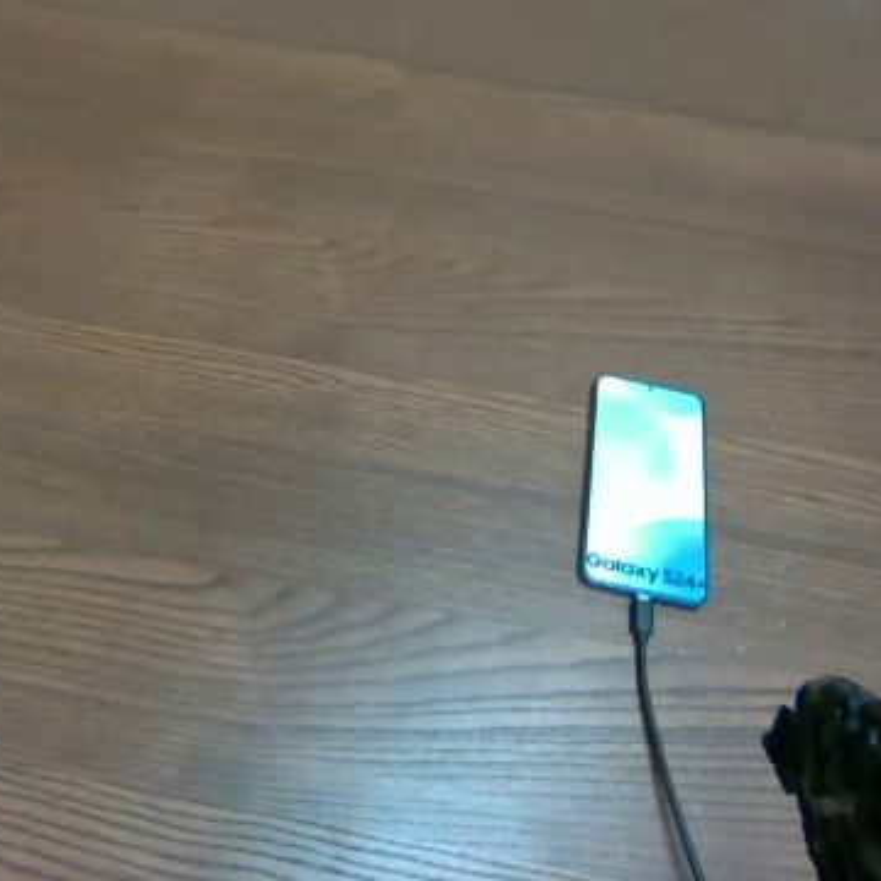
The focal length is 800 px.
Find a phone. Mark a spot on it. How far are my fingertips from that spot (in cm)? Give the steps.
Where the fingertips would meet: at (349, 723), depth: about 9.5 cm
Phone: at (644, 490), depth: about 49.8 cm
Ahead = object depth - fingertip depth = 49.8 - 9.5 = 40.3 cm
Right of the fingertips: about 18.1 cm
Down from the fingertips: about -0.3 cm
Straight-line distance = sqrt(ahead^2 + right^2 + down^2) = sqrt(40.3^2 + 18.1^2 + (-0.3)^2) = 44.2 cm
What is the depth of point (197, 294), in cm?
56.6
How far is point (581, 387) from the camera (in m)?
0.55
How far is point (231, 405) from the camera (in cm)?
51.8
